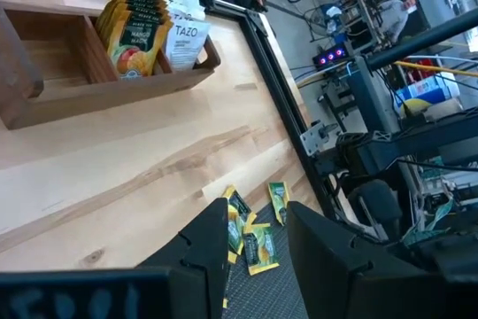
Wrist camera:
Input: Need the vertical delta between the gripper's pointing axis and the wooden tray at [23, 67] in end-effector coordinates.
Output: Up by 5.0 cm
Input: Is the wooden tray at [23, 67] located on the left relative to the gripper in this image? (yes/no)
Output: Yes
Input: How far in front of the tool tip does the wooden tray at [23, 67] sit along the gripper's pointing direction, ignoring sideways offset?
Output: 10.0 cm
